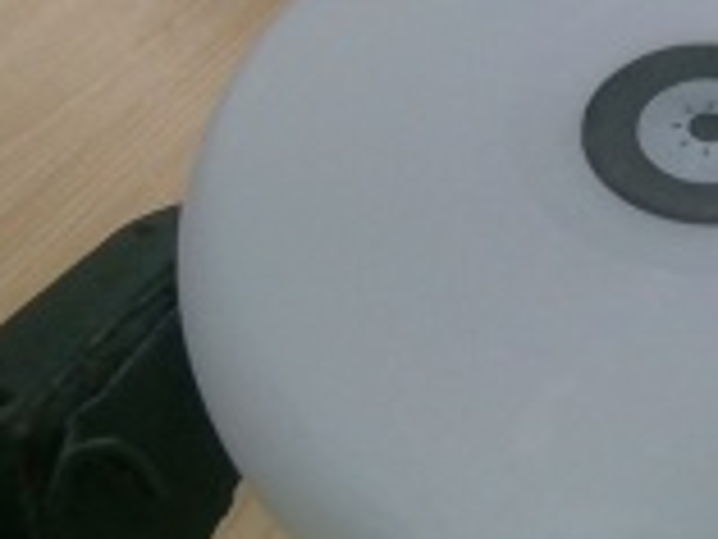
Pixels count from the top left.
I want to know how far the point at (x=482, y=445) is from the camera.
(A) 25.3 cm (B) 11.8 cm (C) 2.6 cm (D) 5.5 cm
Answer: D
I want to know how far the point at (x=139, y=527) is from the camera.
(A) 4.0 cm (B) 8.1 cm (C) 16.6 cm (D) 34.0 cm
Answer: B
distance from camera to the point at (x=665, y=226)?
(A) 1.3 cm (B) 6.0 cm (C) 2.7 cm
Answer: B
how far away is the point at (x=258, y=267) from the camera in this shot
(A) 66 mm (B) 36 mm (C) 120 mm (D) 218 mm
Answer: A
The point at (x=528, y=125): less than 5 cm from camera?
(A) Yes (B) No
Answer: B
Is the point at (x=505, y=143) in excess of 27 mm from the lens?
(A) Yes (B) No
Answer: A
